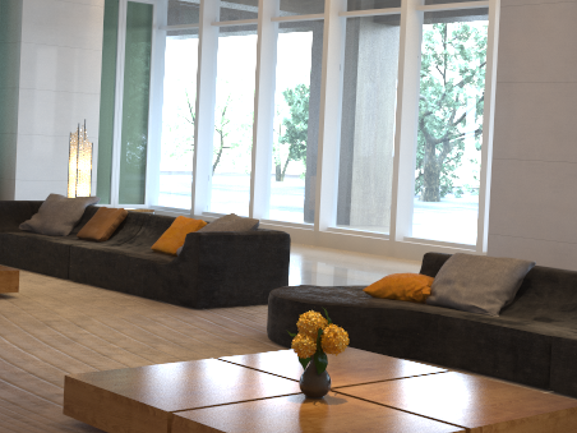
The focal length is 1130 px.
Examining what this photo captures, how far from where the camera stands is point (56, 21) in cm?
1586

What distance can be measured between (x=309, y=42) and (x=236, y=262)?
6971 millimetres

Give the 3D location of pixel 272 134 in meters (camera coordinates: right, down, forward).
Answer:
(-0.22, -1.13, 15.66)

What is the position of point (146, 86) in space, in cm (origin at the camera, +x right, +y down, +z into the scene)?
(-217, -200, 1746)

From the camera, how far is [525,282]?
7002mm

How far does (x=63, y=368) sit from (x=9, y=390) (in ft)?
1.93

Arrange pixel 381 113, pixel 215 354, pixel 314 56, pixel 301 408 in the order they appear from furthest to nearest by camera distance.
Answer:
pixel 314 56
pixel 381 113
pixel 215 354
pixel 301 408

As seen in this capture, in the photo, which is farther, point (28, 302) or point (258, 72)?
point (258, 72)

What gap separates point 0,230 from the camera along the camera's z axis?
11.0m

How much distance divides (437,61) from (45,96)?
571cm

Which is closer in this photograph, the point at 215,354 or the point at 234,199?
the point at 215,354

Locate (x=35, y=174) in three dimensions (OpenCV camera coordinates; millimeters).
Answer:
(-3479, -586, 15846)

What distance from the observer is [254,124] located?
51.2 feet

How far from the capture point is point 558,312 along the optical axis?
666 centimetres

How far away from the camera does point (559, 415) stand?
4640 millimetres

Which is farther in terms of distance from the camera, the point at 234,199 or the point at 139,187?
the point at 139,187

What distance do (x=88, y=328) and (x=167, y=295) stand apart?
1318 millimetres

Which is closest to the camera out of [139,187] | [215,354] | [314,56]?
[215,354]

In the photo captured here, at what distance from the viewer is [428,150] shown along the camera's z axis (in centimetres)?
1343

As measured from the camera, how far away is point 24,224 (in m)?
11.1

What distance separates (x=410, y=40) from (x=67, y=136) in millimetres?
5374

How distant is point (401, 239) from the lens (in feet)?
44.7

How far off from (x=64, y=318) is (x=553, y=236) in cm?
376
